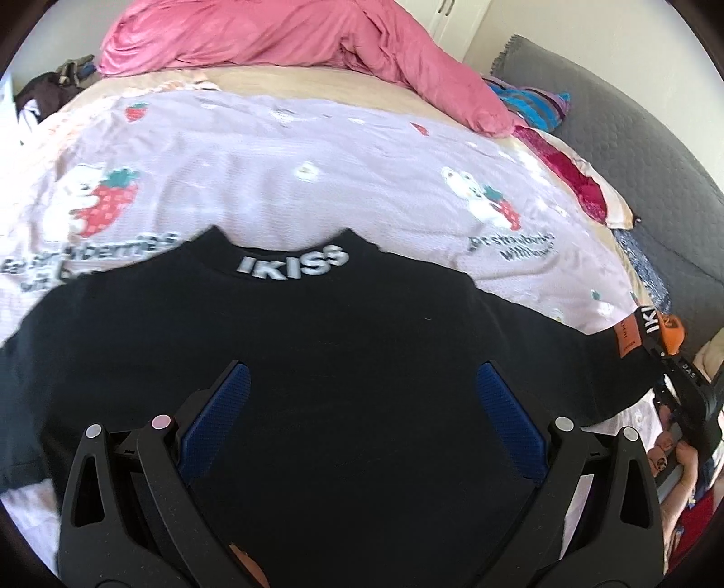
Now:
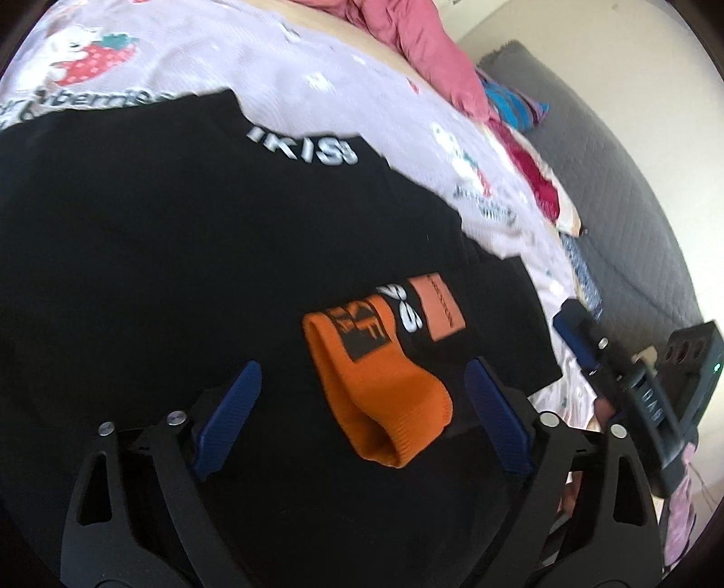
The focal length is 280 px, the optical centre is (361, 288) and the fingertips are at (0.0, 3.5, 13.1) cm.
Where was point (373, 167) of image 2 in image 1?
[364, 258]
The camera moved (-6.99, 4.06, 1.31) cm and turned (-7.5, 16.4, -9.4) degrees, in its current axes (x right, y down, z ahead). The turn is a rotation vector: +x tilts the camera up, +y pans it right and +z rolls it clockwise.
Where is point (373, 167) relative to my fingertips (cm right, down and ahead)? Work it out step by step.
Match in image 1: (364, 258)
Lens distortion: small
With the camera's turn undone = (364, 258) rotated by (7.5, -16.4, 9.4) degrees = (290, 212)
Disparity in x = 290 - 373 = -83 px
Pixels from centre = 290 - 361 = -71 px
Depth = (focal length * move right - pixels from centre * move ahead) / disparity = (280 * (-6.99) - (-71) * 1.31) / (-83) = (-1957.2 - (-93.01)) / (-83) = -1864.19 / (-83) = 22.5 cm
Right of the camera: about 1.0 cm
Down from the camera: about -10.4 cm
From the fingertips = (right, down, depth) - fingertips = (1.0, -10.4, 22.5) - (0.0, 3.5, 13.1) = (1.0, -13.9, 9.4) cm
Is that point where the fingertips would close? no
